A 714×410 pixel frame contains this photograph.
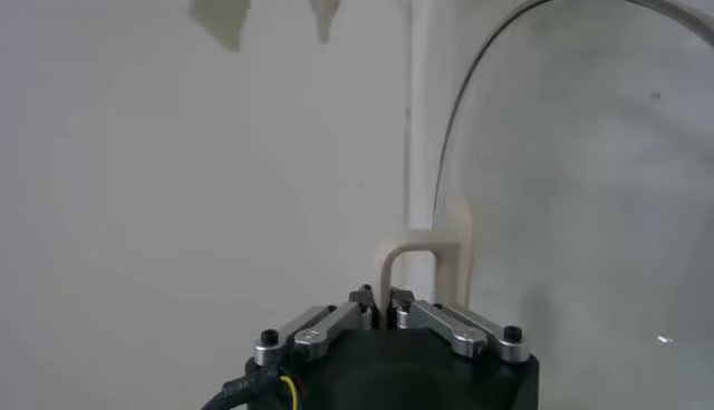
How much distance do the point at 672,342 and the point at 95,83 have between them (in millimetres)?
626

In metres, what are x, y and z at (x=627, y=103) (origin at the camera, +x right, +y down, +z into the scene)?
(0.115, -0.045, 0.156)

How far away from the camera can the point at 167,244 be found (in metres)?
0.536

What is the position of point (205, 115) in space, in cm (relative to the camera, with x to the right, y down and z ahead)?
(-21.6, -13.0, 51.0)

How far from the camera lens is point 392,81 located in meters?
0.536

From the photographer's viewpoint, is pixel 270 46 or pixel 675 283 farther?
pixel 270 46

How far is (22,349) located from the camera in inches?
21.06

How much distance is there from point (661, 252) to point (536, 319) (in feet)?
0.325

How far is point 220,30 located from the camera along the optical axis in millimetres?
493

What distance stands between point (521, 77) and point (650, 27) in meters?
0.094

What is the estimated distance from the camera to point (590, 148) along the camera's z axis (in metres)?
0.178

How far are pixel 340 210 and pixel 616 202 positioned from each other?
1.392 feet

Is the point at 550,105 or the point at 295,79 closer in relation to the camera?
the point at 550,105

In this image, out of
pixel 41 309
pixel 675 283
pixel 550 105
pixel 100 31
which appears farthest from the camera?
pixel 41 309

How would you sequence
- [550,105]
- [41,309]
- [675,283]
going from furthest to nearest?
[41,309] > [550,105] > [675,283]

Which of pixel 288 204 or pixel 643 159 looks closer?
pixel 643 159

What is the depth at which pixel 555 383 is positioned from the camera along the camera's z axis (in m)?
0.210

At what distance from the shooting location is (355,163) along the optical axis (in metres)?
0.552

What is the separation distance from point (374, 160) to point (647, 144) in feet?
1.380

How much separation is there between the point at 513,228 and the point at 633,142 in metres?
0.107

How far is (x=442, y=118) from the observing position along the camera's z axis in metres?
0.395

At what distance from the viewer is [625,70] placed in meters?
0.156

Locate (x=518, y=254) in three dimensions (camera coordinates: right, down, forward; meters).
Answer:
(0.107, 0.031, 0.248)
